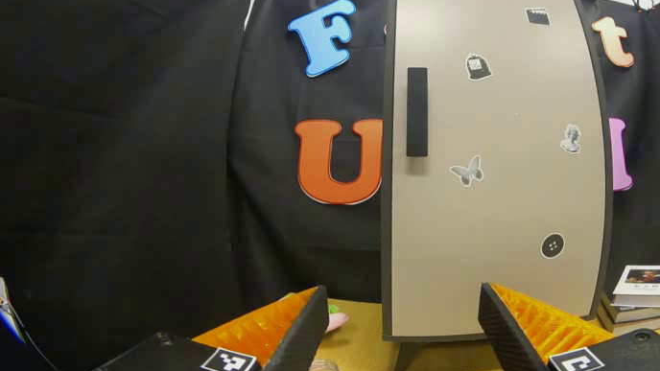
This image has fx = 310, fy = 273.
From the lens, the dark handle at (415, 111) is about 16.5 inches away.
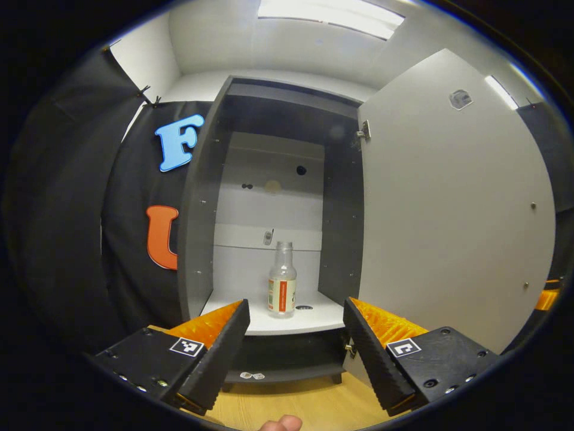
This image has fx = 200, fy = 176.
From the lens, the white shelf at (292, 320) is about 14.1 inches away.
